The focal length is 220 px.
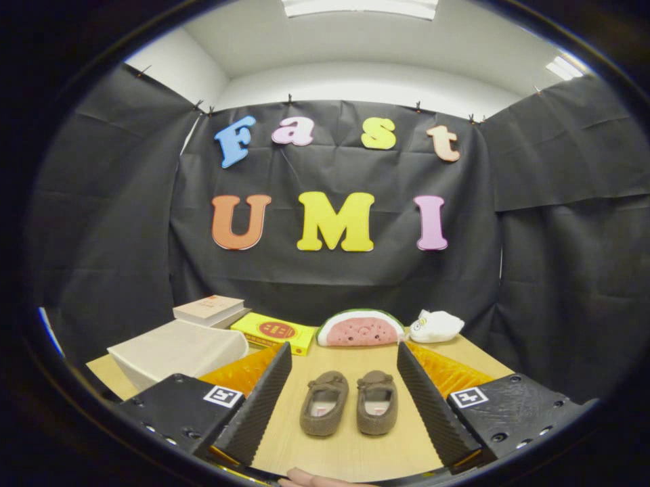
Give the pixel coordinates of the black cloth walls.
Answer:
[585,223]

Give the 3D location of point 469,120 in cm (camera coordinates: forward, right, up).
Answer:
(97.6, 91.6, 96.1)

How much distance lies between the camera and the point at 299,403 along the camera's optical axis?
340 millimetres

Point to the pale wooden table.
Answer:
[347,439]

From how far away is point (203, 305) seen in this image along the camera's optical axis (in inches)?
28.00

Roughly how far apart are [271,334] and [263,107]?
4.799ft

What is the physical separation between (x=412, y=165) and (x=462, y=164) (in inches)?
12.17

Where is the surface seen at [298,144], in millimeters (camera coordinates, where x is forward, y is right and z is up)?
(1081, -163, 622)

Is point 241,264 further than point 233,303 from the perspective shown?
Yes

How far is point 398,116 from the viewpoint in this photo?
1.044 metres

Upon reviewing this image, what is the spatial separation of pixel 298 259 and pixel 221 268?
1.381ft

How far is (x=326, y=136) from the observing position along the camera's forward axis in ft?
3.533

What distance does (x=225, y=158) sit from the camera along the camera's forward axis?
3.741ft

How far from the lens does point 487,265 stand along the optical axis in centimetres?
91.7

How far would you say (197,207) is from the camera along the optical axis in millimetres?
1094

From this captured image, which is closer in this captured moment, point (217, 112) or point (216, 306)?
point (216, 306)

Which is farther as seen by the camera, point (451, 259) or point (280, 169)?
point (280, 169)

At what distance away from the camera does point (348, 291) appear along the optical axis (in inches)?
38.87

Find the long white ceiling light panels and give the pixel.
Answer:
(360, 7)

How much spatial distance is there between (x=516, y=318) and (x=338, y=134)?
4.919 feet
